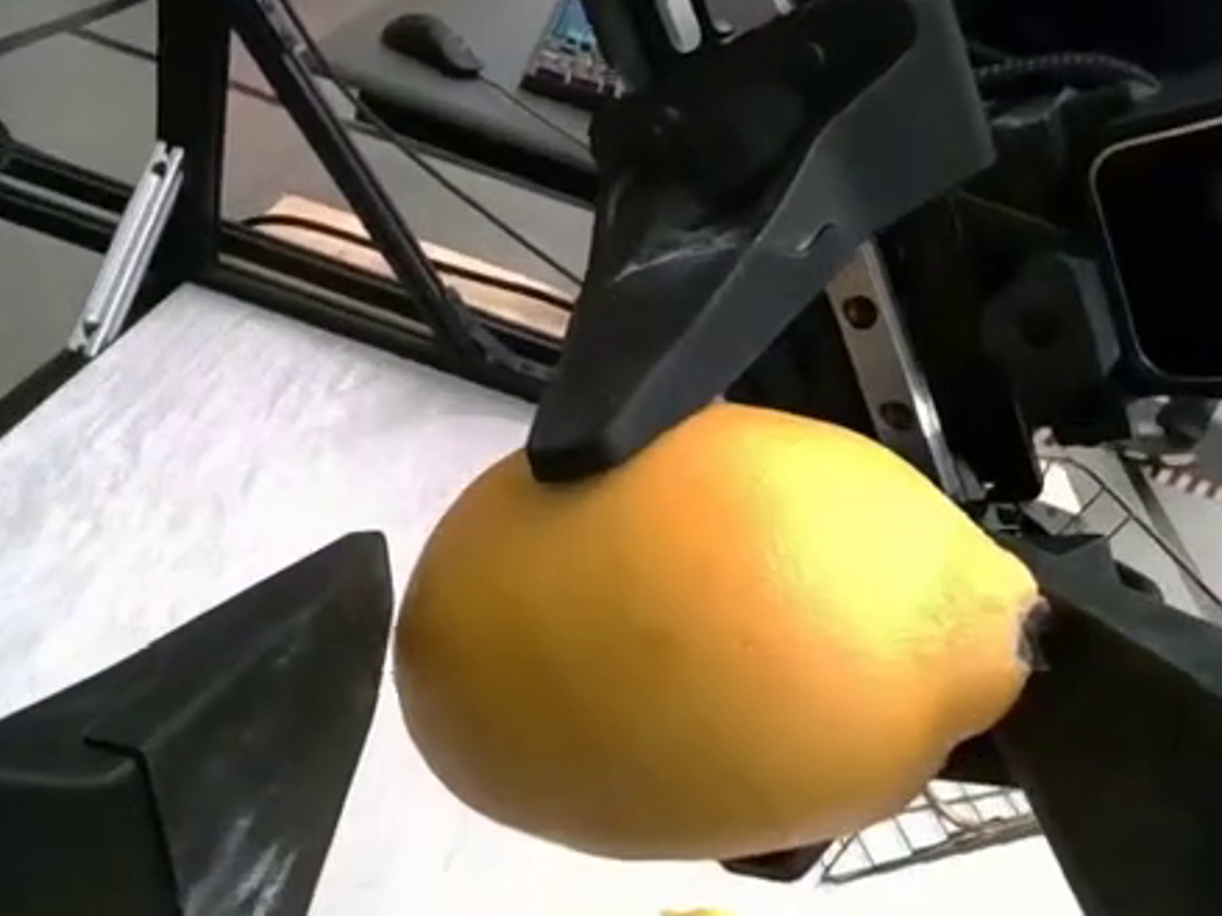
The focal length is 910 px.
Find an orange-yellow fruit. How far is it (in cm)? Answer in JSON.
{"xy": [708, 627], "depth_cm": 8.5}
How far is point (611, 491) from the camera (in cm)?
9.5
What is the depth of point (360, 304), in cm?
73.9
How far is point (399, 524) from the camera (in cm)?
57.2
